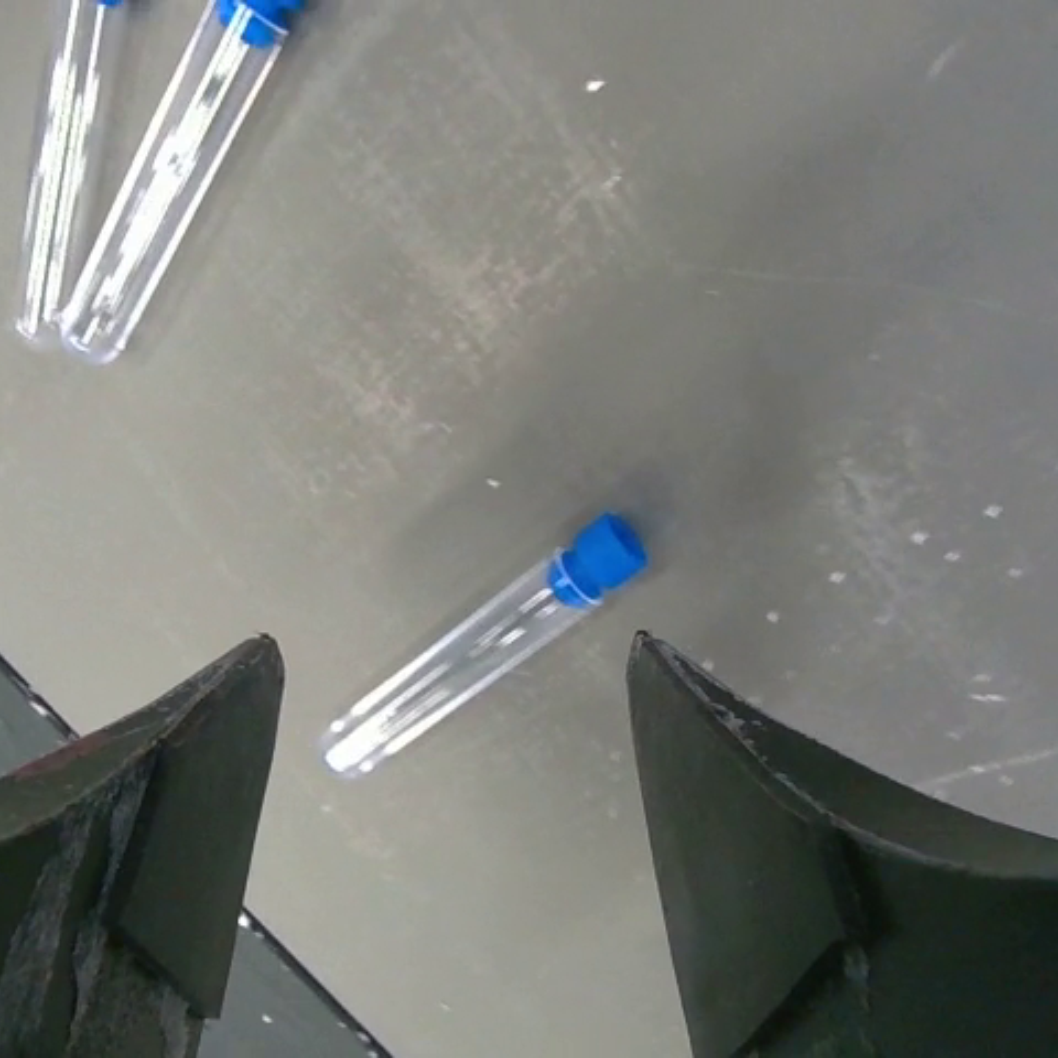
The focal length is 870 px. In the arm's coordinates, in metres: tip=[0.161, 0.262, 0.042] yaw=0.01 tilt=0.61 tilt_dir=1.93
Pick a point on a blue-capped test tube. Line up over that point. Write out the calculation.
Blue-capped test tube: pixel (556, 594)
Going straight down, the gripper lands at: (492, 588)
Error right in the picture: about 0.014 m
Error up in the picture: about 0.004 m
Picture right, in the arm's axes = (cos(yaw), sin(yaw)) = (cos(0.01), sin(0.01)) = (1.000, 0.010)
Picture up, in the arm's axes = (-sin(yaw), cos(yaw)) = (-0.010, 1.000)
Move = error right * picture right + error up * picture up = 0.014 * (1.000, 0.010) + 0.004 * (-0.010, 1.000) = (0.014, 0.004) m
Target = tip + move = (0.161, 0.262) + (0.014, 0.004) = (0.175, 0.266) m
Distance to move = sqrt(0.014^2 + 0.004^2) = 0.015 m
Lined up before the move (within 0.02 m)? 0.015 < 0.02, so yes
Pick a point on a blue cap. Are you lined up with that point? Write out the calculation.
Blue cap: pixel (605, 556)
Going straight down, the gripper lands at: (492, 588)
Error right in the picture: about 0.023 m
Error up in the picture: about 0.013 m
Picture right, in the arm's axes = (cos(yaw), sin(yaw)) = (cos(0.01), sin(0.01)) = (1.000, 0.010)
Picture up, in the arm's axes = (-sin(yaw), cos(yaw)) = (-0.010, 1.000)
Move = error right * picture right + error up * picture up = 0.023 * (1.000, 0.010) + 0.013 * (-0.010, 1.000) = (0.023, 0.013) m
Target = tip + move = (0.161, 0.262) + (0.023, 0.013) = (0.184, 0.275) m
Distance to move = sqrt(0.023^2 + 0.013^2) = 0.026 m
Lined up (within 0.02 m)? 0.026 >= 0.02, so no
